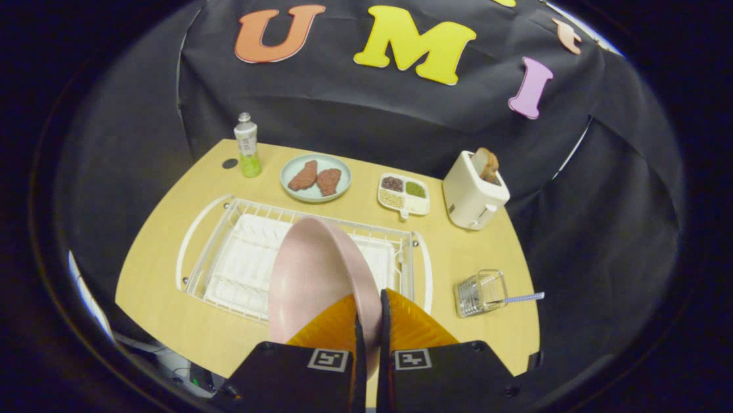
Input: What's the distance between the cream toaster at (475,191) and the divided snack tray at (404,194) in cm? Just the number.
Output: 21.7
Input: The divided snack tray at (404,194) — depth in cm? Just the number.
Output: 63.6
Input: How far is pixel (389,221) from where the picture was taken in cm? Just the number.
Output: 56.3
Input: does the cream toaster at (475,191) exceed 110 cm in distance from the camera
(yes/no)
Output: no
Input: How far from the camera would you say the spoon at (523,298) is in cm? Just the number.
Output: 28.2
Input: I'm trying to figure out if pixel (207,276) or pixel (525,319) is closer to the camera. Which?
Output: pixel (207,276)
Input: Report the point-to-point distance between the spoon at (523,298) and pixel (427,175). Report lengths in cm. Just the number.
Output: 67.7
